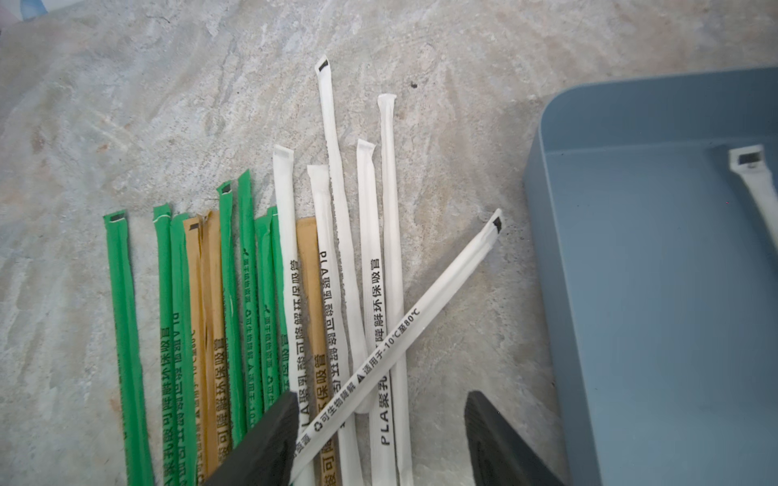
Under 90 mm from my fingertips to the slanted straw at 420,315? Answer yes or no.
Yes.
